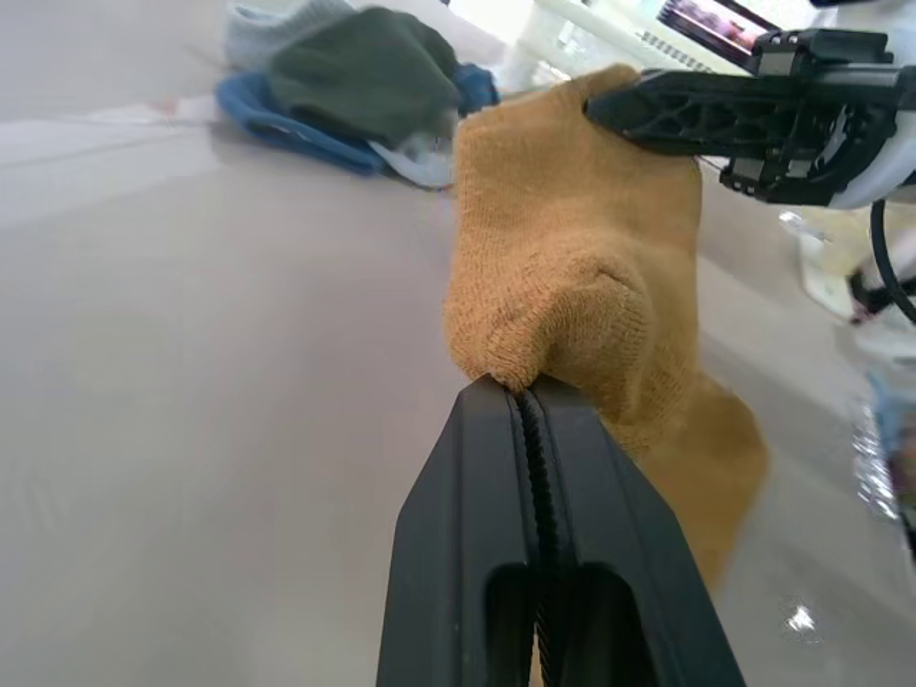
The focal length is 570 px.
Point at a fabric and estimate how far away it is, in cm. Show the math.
Pixel: (369, 79)
Opposite edges: (282, 50), (459, 97)
Apparent size = √((459 − 282)² + (97 − 50)²) = 183 px
True size ≈ 10.6 cm
Distance = focal length × true size ÷ apparent size = 570 × 10.6 ÷ 183 = 33.0 cm
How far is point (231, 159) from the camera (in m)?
0.272
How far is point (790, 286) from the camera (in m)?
0.471
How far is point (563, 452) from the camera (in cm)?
7.0
